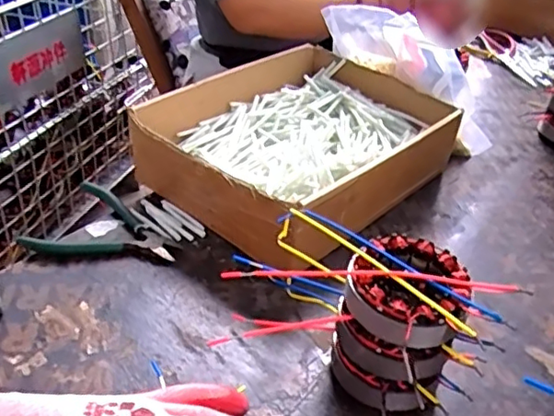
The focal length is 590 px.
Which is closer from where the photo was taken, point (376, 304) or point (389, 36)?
point (376, 304)

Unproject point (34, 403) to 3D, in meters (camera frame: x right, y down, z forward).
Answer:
(-0.142, 0.114, 0.344)

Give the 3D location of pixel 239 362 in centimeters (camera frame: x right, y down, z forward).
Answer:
(-3.1, 12.7, 48.5)

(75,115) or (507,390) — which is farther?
(75,115)

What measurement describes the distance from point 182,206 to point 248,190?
13.4 centimetres

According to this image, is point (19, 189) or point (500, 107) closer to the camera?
point (500, 107)

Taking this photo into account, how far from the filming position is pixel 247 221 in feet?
1.83

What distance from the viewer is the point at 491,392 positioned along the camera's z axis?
0.48 metres

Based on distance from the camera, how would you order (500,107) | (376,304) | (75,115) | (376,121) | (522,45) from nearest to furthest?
(376,304) → (376,121) → (500,107) → (522,45) → (75,115)

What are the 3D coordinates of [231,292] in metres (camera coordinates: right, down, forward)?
(-0.042, 0.078, 0.543)

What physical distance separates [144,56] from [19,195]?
43.8cm

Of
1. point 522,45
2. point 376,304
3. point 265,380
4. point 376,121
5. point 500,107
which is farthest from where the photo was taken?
point 522,45

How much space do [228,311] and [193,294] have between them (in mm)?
38

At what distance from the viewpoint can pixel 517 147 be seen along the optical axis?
81.2 cm

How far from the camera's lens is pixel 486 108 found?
0.89 meters

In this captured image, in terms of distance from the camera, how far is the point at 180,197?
0.64 meters

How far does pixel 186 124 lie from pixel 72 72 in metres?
0.61

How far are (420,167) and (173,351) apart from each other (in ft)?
1.12

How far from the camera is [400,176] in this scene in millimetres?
630

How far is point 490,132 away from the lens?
32.43 inches

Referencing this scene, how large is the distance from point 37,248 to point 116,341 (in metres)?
0.15

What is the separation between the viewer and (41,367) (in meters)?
0.46

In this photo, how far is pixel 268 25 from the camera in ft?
3.17
